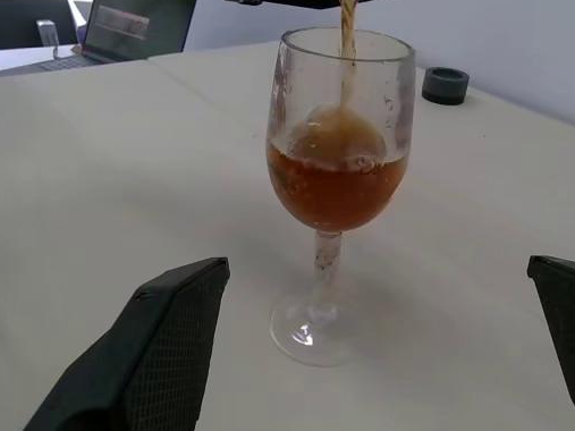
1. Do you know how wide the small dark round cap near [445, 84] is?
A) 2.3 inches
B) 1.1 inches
A
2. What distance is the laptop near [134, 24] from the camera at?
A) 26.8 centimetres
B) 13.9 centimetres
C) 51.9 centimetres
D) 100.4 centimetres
D
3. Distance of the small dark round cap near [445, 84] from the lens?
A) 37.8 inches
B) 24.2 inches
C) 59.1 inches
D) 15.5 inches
B
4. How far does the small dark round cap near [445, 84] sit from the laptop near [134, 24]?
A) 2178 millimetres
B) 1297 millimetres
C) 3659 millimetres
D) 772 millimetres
D
